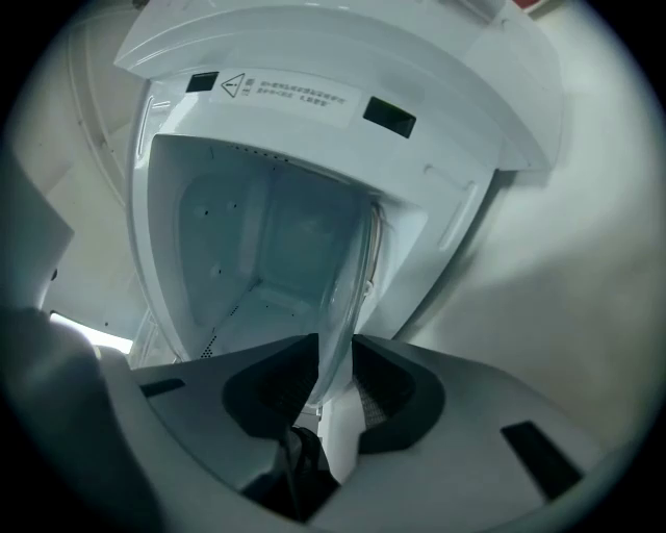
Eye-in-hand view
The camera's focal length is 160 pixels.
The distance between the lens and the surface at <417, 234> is 3 in.
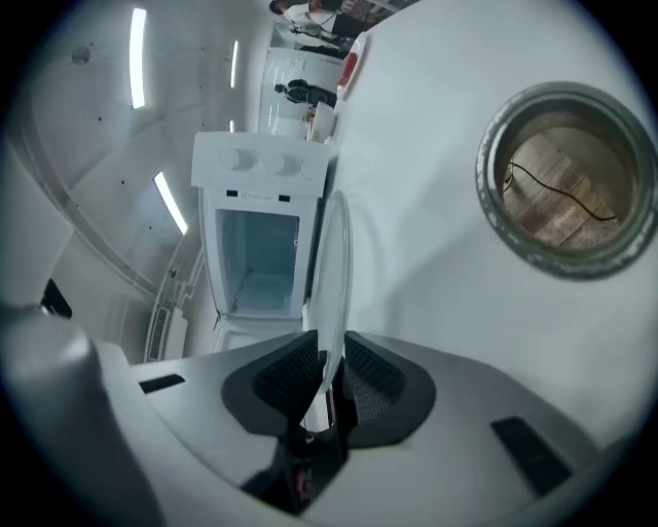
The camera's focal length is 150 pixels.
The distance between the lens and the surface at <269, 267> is 23 in.
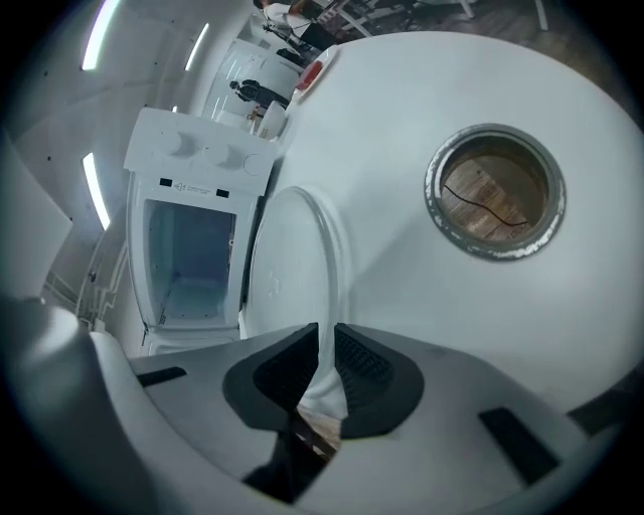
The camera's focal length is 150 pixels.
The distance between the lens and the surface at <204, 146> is 6 in.
